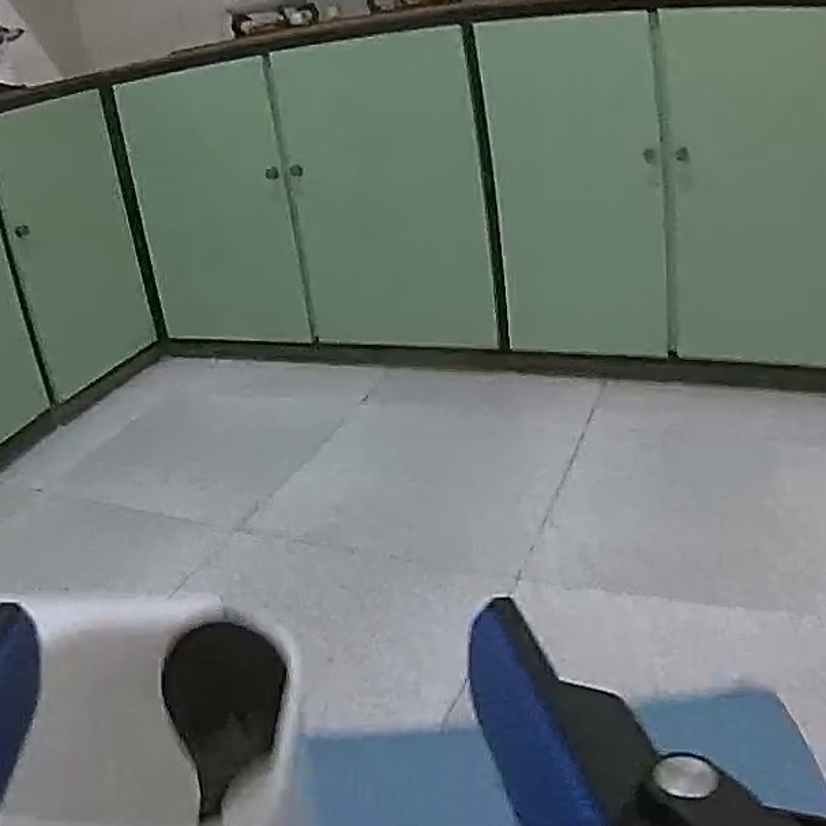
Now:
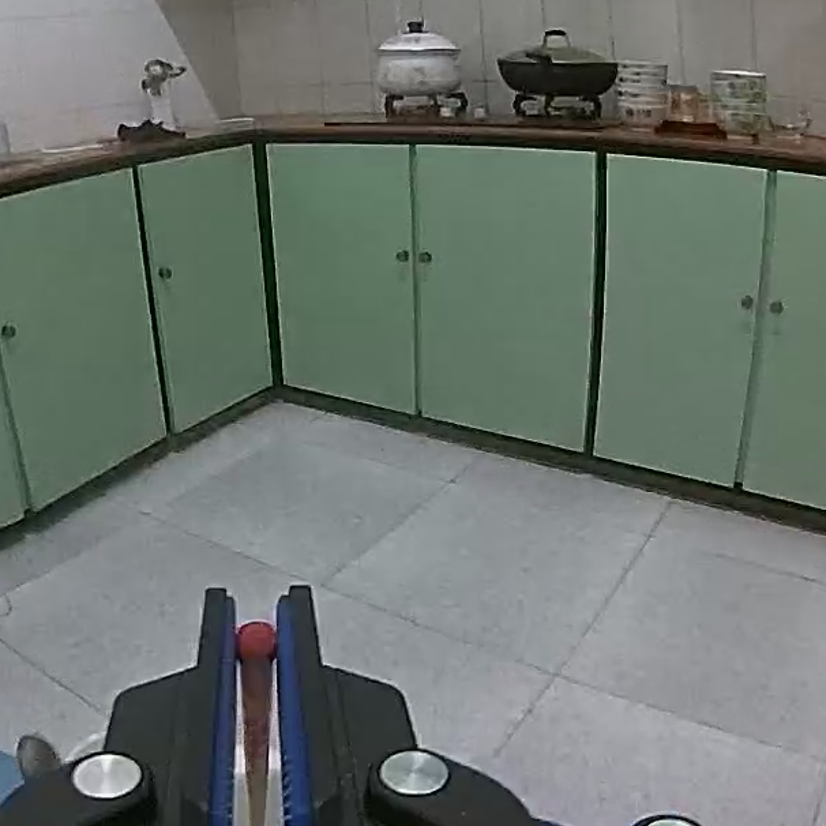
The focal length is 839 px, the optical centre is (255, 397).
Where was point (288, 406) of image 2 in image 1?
[177, 361]
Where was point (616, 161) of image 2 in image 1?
[484, 30]
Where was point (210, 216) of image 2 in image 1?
[62, 164]
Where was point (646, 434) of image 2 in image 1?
[565, 315]
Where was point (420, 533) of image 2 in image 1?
[338, 458]
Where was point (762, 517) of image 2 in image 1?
[705, 383]
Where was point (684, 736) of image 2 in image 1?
[680, 618]
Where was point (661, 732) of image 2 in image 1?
[653, 618]
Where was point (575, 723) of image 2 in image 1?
[553, 625]
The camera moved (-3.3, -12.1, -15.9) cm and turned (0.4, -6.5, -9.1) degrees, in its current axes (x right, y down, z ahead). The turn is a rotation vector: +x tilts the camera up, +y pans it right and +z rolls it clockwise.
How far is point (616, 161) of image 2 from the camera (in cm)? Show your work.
In image 1: (484, 30)
Lens distortion: too large to triangulate
Estimated depth ≈ 156.3 cm
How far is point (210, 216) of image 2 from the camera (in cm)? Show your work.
In image 1: (62, 164)
Lens distortion: too large to triangulate
Estimated depth ≈ 211.4 cm
